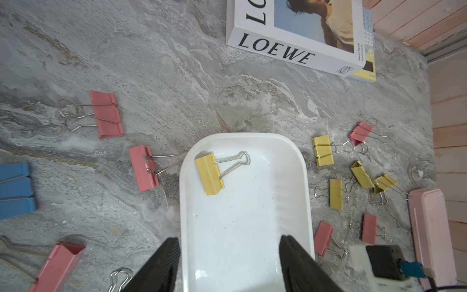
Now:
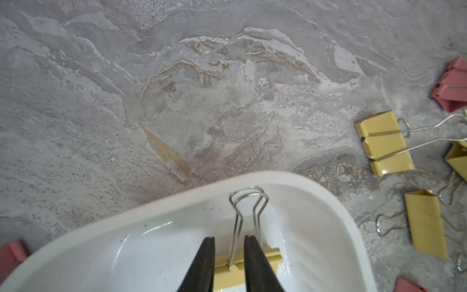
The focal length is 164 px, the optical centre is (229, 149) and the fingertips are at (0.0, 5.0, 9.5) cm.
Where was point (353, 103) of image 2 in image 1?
[312, 128]
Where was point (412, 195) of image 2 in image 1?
[332, 180]
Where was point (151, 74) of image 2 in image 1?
[224, 86]
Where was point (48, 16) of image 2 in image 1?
[183, 44]
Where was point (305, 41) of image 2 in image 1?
[295, 92]
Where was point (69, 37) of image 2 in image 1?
[190, 57]
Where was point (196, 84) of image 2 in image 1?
[243, 97]
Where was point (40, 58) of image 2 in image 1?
[175, 63]
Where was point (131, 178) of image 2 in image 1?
[205, 132]
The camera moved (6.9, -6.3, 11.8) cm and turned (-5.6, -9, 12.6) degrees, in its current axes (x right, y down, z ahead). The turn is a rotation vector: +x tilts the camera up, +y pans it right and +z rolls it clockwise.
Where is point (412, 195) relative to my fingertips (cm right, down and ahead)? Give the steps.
Match in image 1: (332, 180)
Lens distortion: small
With the camera's turn undone = (332, 180) rotated by (5.6, 9, -12.6) degrees = (374, 138)
Shift in y = 138 - 195 = -57 px
Pixels from centre = 138 - 149 = -11 px
Depth = (focal length * move down - pixels from centre * move ahead) / shift = (164 * (-6.3) - (-11) * 11.8) / (-57) = (-1033.2 - (-129.8)) / (-57) = -903.4 / (-57) = 15.8 cm
Right of the camera: about 17.8 cm
Down from the camera: about 4.2 cm
From the fingertips = (right, down, depth) - fingertips = (17.8, 4.2, 15.8) - (0.0, 5.0, 9.5) = (17.8, -0.8, 6.3) cm
Would closing now pinch that exact spot? no
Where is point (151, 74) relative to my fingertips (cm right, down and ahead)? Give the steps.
Match in image 1: (224, 86)
Lens distortion: small
With the camera's turn undone = (224, 86) rotated by (5.6, 9, -12.6) degrees = (234, 67)
Shift in x = 234 - 151 = 83 px
Pixels from centre = 234 - 229 = 5 px
Depth = (focal length * move right - pixels from centre * move ahead) / shift = (164 * 6.9 - 5 * 11.8) / 83 = (1131.6 - 59) / 83 = 1072.6 / 83 = 12.9 cm
Right of the camera: about -6.2 cm
Down from the camera: about -5.5 cm
From the fingertips = (right, down, depth) - fingertips = (-6.2, -5.5, 12.9) - (0.0, 5.0, 9.5) = (-6.2, -10.5, 3.4) cm
Would closing now pinch that exact spot? no
